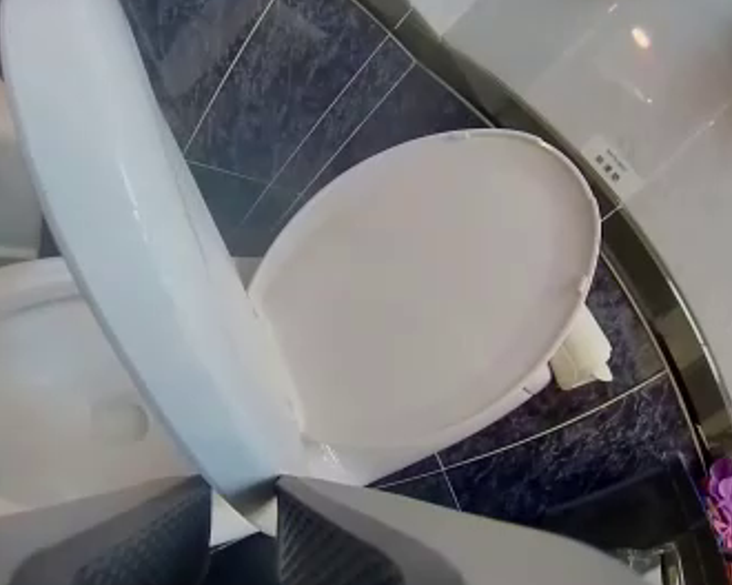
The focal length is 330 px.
1. How far away from the viewer does the point at column 333, row 129 sit?
Options: 0.19 m | 0.37 m | 0.71 m
0.71 m
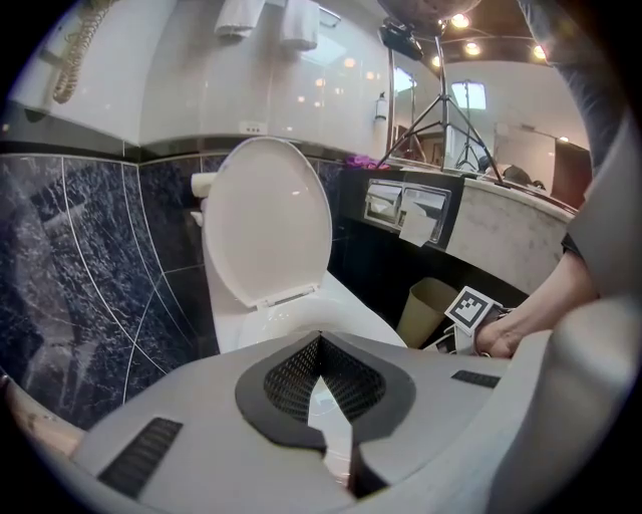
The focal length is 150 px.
2. How far away from the viewer does the point at column 195, row 316 sit?
Options: 0.19 m | 0.33 m | 0.58 m
0.58 m
